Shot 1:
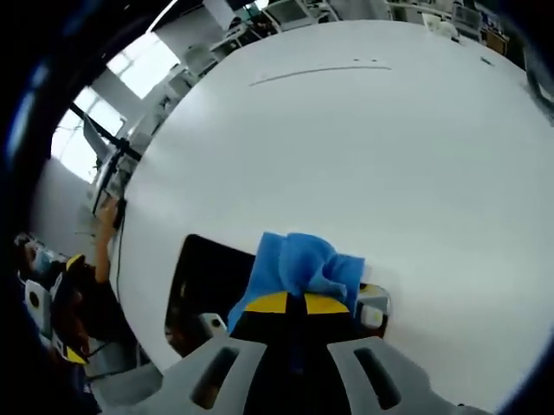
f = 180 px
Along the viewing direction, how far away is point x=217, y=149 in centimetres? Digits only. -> 25.8
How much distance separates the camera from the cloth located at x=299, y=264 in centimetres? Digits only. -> 10.8
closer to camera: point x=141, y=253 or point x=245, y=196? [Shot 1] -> point x=245, y=196
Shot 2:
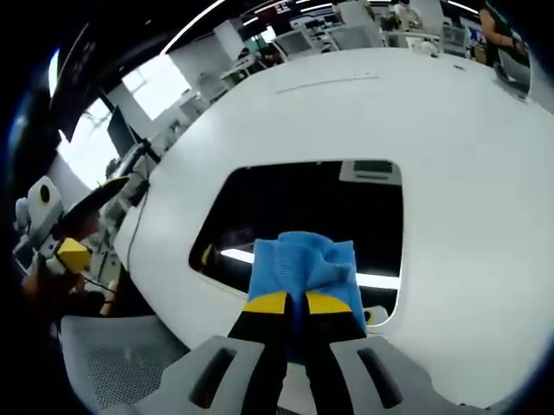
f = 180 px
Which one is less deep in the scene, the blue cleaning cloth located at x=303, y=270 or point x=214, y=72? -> blue cleaning cloth located at x=303, y=270
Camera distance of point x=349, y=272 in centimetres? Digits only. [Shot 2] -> 10.2
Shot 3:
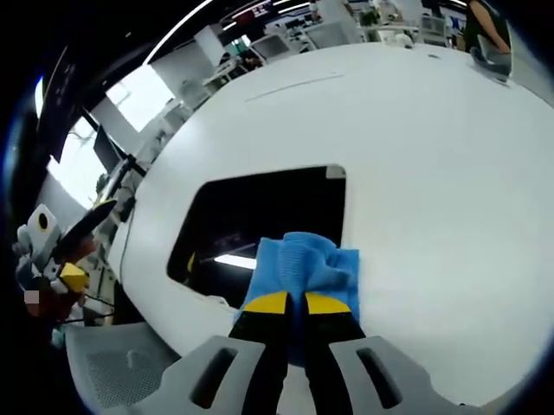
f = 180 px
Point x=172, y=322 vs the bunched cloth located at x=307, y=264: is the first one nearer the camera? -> no
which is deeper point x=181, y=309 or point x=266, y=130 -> point x=266, y=130
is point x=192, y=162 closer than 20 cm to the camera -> no
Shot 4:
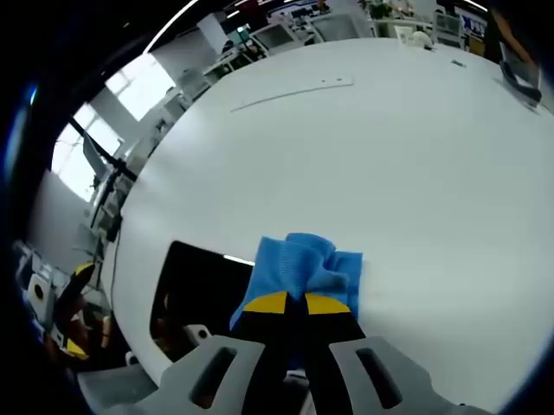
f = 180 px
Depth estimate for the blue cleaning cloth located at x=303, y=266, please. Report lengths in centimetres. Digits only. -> 10.9
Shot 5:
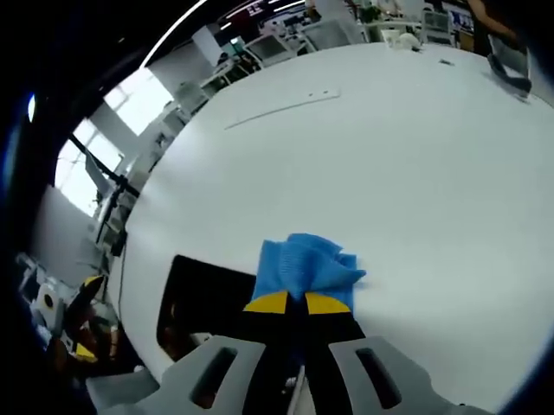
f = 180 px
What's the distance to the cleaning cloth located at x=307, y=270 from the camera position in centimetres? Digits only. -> 11.2
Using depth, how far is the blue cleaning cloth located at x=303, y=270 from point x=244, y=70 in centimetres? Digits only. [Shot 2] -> 427.5
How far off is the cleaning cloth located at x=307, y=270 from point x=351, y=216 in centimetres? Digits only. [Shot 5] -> 8.0
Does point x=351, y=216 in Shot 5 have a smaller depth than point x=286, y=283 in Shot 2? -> no
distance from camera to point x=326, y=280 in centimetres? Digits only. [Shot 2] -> 10.1
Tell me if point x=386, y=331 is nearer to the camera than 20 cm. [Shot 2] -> yes
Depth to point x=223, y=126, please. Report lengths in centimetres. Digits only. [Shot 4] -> 35.1
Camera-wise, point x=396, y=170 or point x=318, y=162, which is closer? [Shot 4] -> point x=396, y=170
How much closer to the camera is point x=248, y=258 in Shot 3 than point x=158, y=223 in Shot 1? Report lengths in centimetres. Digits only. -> 8.7
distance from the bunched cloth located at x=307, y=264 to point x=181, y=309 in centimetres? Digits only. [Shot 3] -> 17.9
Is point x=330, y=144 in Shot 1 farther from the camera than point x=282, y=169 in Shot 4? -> no
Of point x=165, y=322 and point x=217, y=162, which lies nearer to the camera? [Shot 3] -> point x=165, y=322
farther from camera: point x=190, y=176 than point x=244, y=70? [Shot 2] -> no
